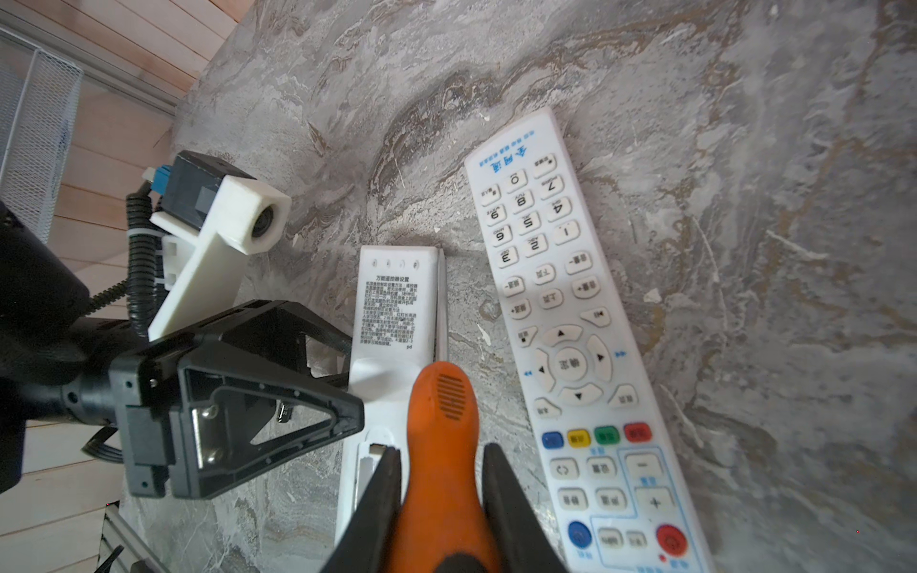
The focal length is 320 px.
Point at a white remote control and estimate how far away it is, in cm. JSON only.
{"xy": [625, 512], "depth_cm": 11.6}
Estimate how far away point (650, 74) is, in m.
0.146
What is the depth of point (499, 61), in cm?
19.6
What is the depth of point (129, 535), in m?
0.469
